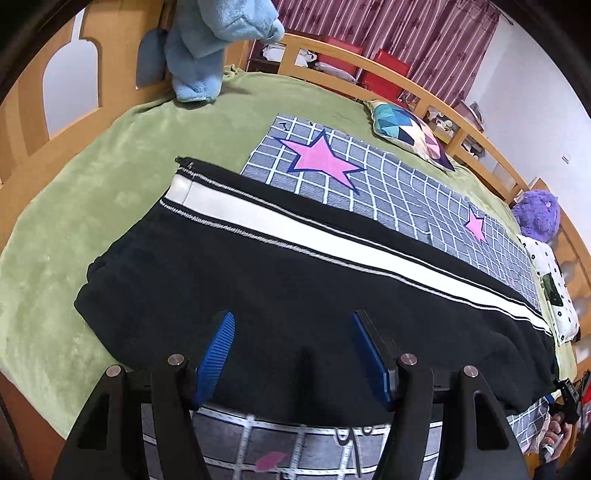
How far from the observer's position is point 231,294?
0.182 m

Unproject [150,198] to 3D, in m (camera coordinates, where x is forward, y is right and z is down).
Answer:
(0.229, -0.172, -0.070)

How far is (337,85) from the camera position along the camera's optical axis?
79.9 centimetres

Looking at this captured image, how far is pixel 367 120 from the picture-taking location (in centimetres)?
71.5

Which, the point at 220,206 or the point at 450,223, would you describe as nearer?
the point at 220,206

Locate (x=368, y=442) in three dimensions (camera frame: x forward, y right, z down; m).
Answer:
(0.138, 0.066, 0.160)

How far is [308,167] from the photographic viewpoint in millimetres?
357

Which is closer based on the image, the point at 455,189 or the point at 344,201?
the point at 344,201

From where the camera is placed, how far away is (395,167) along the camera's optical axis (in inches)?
18.08

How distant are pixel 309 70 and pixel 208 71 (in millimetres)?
581

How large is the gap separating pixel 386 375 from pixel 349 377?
0.120 m

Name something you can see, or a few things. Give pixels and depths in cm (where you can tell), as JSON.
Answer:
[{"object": "blue plush", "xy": [210, 40]}, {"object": "grey checked mat", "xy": [388, 195], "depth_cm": 39.6}, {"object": "patterned cushion", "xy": [406, 129], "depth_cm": 62.5}, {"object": "purple plush", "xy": [537, 218]}]

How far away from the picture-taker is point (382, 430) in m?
0.147

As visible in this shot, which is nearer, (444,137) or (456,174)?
(456,174)

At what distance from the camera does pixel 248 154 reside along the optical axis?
0.342m

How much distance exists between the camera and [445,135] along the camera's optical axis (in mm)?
1343

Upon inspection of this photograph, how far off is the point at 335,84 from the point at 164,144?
0.873 metres

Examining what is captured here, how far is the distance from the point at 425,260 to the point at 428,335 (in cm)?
10.3
